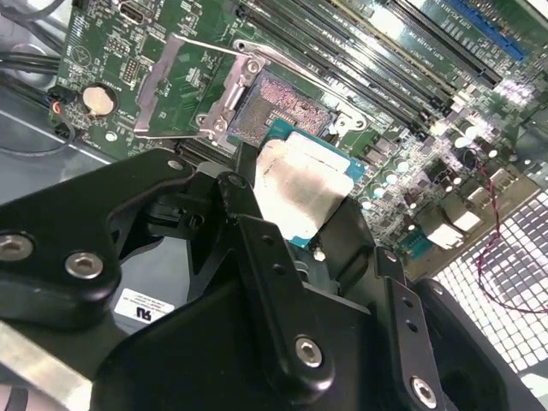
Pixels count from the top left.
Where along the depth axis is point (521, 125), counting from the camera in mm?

234 mm

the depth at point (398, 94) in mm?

224 mm

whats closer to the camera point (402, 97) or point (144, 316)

point (144, 316)

